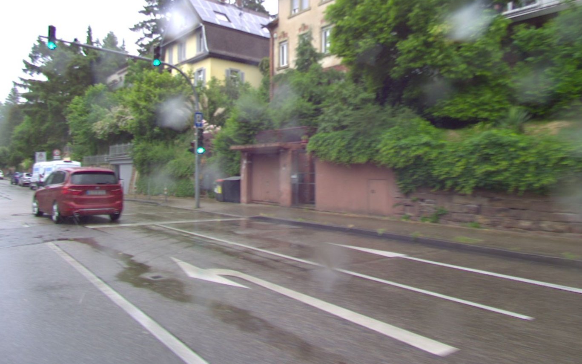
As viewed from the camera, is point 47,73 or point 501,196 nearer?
point 501,196

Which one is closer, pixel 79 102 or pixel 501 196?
pixel 501 196

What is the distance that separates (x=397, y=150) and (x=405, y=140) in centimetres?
36

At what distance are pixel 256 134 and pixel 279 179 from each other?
9.86 ft

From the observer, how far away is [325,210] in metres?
14.7

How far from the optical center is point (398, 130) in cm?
1220

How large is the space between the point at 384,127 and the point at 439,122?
11.2 ft

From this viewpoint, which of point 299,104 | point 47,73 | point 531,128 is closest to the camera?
point 531,128

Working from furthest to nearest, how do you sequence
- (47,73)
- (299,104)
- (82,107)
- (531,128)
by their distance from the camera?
(47,73)
(82,107)
(299,104)
(531,128)

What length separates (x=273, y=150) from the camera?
55.3 ft

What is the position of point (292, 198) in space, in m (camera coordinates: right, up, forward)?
(0.05, -0.61, 16.26)

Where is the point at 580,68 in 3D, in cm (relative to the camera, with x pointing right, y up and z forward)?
(850, 323, 1243)

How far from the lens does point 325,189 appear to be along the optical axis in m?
14.7

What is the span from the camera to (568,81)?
1213 cm

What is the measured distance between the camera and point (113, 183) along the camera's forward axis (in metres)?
12.0

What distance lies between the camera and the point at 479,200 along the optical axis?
34.7ft

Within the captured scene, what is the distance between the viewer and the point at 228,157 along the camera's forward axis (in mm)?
20643

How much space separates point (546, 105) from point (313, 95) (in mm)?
9611

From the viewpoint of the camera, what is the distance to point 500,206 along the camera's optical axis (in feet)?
33.3

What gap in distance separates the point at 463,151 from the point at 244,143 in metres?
10.9

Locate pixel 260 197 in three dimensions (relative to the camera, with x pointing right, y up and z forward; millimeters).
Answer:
(-1290, -654, 18042)

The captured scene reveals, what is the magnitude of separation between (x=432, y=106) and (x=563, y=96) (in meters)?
3.90
